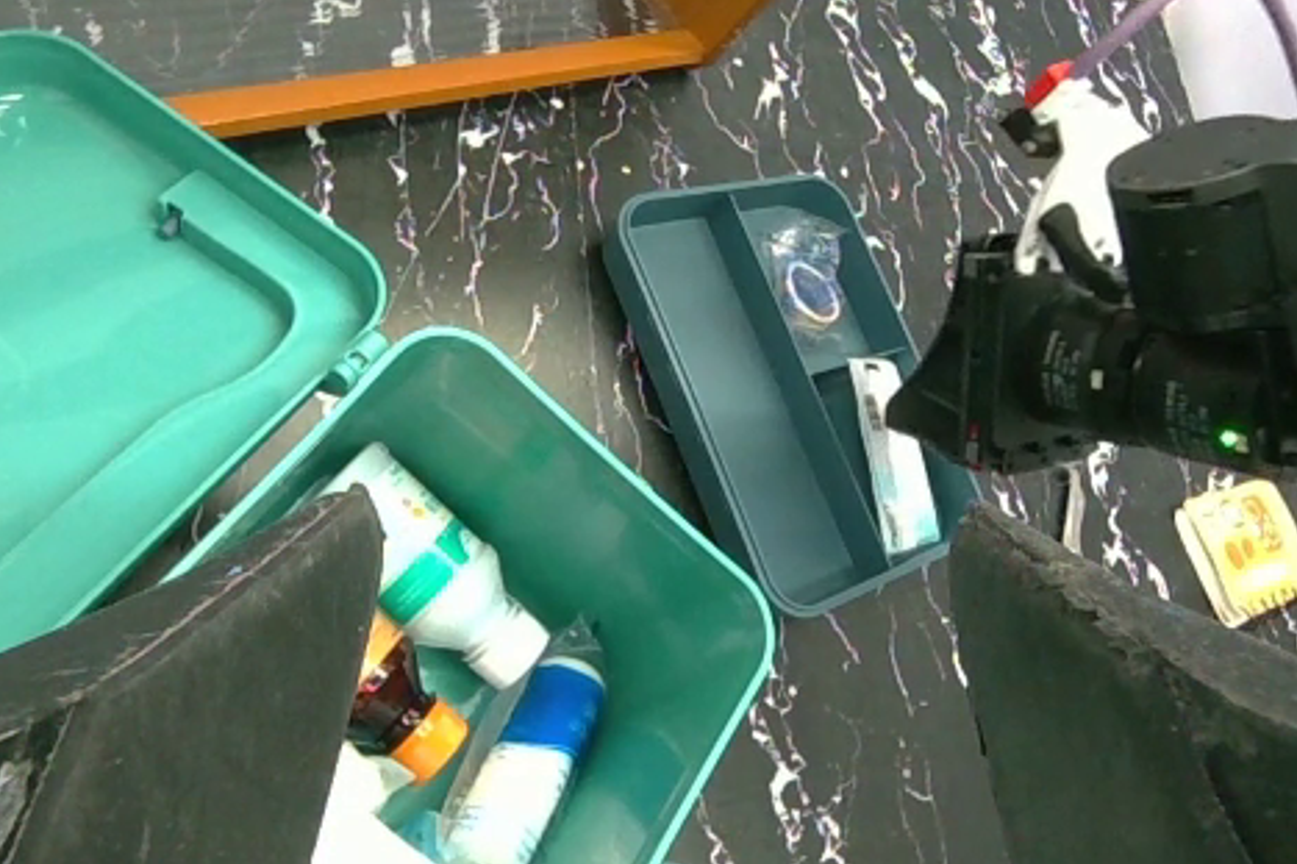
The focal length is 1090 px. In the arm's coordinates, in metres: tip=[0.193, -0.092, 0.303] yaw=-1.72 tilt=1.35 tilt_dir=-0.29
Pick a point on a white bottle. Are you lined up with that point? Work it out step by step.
White bottle: at (434, 559)
Going straight down, the gripper lands at: (237, 741)
Error right in the picture ≈ 0.048 m
Error up in the picture ≈ 0.061 m
Picture right, in the arm's axes = (cos(yaw), sin(yaw)) = (cos(-1.72), sin(-1.72)) = (-0.149, -0.989)
Picture up, in the arm's axes = (-sin(yaw), cos(yaw)) = (0.989, -0.149)
Move = error right · picture right + error up · picture up = 0.048 · (-0.149, -0.989) + 0.061 · (0.989, -0.149) = (0.053, -0.057) m
Goal = tip + move = (0.193, -0.092) + (0.053, -0.057) = (0.246, -0.149) m
Distance to move = √(0.053² + (-0.057)²) = 0.078 m
Lined up (within 0.02 m)? 0.078 ≥ 0.02, so no
